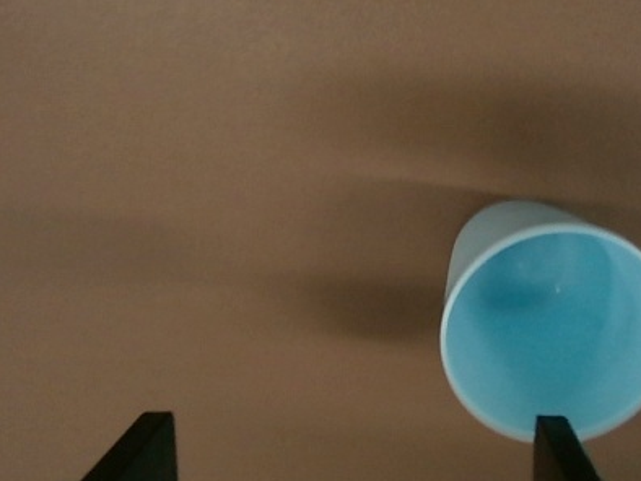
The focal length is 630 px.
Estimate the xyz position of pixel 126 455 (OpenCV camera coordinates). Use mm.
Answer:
(-39, 44, 136)

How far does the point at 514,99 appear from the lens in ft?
0.845

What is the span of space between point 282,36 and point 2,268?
166 millimetres

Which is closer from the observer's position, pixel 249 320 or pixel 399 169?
pixel 399 169

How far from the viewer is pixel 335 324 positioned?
29.4 cm

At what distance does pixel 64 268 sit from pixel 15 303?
3.0cm

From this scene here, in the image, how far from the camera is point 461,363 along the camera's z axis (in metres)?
0.236

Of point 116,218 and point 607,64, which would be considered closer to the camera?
point 607,64

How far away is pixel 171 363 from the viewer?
308mm

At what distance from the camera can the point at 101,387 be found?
0.315 metres

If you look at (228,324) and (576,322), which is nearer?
(576,322)

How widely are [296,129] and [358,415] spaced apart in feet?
0.455

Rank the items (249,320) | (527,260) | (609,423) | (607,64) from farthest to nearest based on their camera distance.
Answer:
(249,320) → (527,260) → (607,64) → (609,423)

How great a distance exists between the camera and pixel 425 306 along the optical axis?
287 millimetres

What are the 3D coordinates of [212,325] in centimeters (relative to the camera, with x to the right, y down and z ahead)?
(-4.9, 3.9, 30.0)

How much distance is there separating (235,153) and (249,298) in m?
0.066

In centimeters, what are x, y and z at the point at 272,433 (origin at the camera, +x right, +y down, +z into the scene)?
(-2.2, 9.3, 31.3)

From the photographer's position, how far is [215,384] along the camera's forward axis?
0.308m

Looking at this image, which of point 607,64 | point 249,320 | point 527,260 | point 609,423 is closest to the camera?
point 609,423

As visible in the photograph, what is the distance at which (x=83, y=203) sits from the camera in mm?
291

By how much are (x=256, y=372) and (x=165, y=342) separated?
45 millimetres

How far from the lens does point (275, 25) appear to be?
261 mm

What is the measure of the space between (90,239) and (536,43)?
0.213 metres
